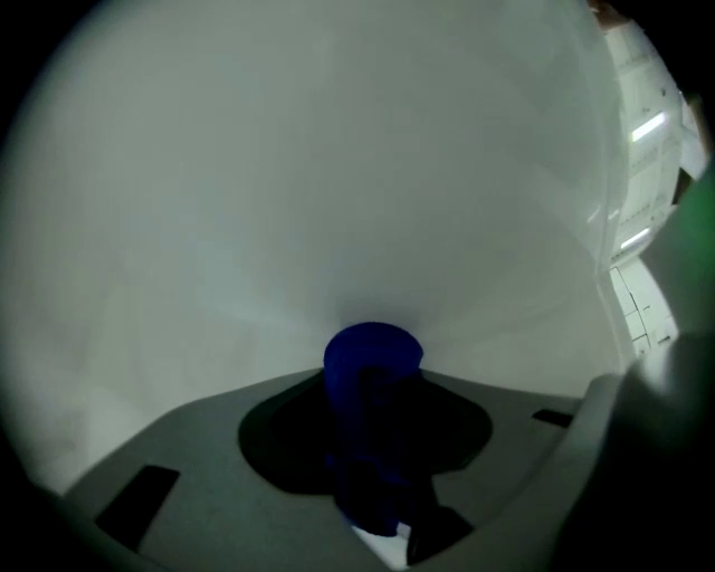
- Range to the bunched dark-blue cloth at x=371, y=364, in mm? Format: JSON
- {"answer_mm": 85}
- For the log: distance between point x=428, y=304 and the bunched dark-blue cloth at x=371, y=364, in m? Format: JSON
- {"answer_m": 0.043}
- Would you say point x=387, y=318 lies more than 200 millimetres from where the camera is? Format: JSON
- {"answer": false}
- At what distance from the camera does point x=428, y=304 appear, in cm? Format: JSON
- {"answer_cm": 7.9}
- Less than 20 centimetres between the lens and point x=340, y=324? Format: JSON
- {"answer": true}
